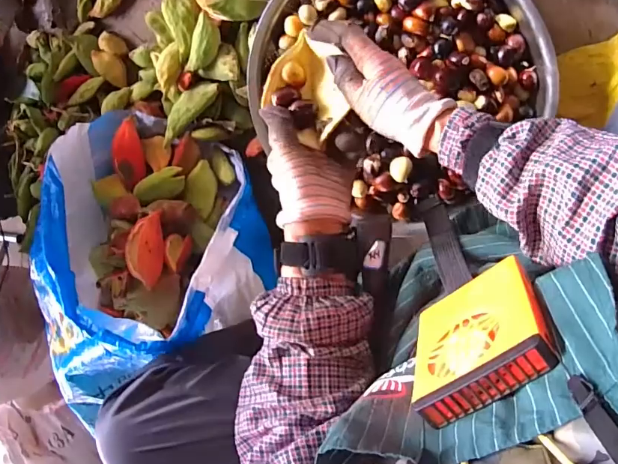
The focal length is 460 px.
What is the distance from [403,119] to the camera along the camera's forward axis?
36.6 centimetres

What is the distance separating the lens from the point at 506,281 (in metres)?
0.279

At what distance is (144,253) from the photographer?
0.633 metres

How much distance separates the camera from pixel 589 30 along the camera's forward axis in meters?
0.462

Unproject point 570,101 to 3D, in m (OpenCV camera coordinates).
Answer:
(0.327, -0.169, 0.503)

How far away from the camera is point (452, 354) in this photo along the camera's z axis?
26.5cm

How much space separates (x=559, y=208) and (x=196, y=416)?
0.350 m

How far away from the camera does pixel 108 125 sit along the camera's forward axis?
62.6 cm

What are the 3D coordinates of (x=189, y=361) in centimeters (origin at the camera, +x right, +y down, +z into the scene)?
(-14.4, 14.8, 51.1)

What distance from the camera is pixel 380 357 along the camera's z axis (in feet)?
1.341

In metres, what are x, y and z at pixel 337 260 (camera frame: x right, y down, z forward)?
(0.024, 0.024, 0.394)

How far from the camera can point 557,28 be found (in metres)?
0.480

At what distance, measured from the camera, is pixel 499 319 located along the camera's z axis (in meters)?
0.251
